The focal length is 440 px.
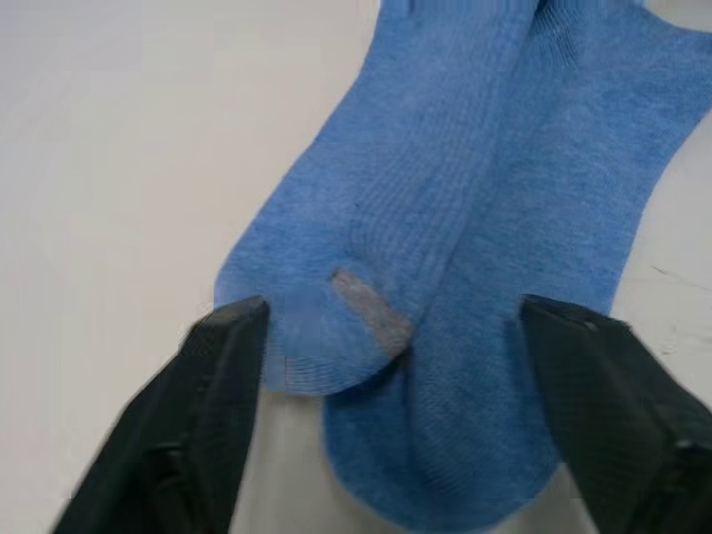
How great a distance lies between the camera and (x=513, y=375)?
98 millimetres

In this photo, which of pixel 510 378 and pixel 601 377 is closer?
pixel 601 377

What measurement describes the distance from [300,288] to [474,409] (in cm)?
5.3

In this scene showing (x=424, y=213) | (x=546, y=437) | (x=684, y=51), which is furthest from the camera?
(x=684, y=51)

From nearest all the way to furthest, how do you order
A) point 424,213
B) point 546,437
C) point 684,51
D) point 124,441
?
point 124,441
point 546,437
point 424,213
point 684,51

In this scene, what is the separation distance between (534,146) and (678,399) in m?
0.095

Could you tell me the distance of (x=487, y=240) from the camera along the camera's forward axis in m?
0.119

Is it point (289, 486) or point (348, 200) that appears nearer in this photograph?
point (289, 486)

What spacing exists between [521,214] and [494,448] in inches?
2.49

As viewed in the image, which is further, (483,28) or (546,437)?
(483,28)

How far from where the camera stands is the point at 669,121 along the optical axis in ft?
0.460

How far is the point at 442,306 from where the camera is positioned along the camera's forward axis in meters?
0.110

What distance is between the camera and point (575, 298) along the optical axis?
109 millimetres

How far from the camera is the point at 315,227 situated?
131mm

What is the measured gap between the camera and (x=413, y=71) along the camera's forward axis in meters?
0.166

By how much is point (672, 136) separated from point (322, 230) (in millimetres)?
114

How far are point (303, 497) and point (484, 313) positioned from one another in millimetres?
60

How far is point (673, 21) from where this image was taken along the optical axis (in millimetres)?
174

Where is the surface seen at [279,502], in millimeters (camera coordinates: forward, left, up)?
(101, 17, -55)

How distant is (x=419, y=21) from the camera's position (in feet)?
0.599

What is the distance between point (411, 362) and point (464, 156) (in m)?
0.061

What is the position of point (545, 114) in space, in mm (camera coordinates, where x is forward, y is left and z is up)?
(145, -63, 50)

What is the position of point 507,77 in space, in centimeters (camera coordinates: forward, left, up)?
(14.5, -5.0, 6.2)
